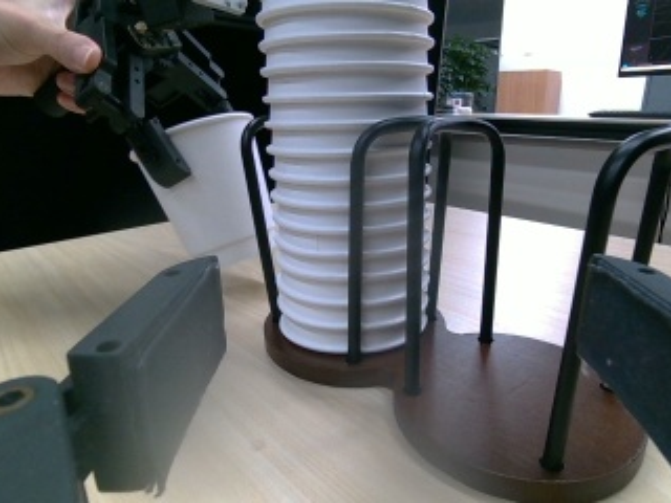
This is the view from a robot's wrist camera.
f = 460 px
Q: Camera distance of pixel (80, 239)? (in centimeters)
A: 51.1 centimeters
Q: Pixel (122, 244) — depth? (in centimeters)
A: 49.0 centimeters
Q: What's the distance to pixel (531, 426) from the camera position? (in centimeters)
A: 18.1 centimeters
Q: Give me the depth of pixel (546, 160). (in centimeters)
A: 146.9 centimeters
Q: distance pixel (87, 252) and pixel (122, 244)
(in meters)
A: 0.036 meters
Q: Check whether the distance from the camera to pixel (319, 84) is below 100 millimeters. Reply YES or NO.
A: NO
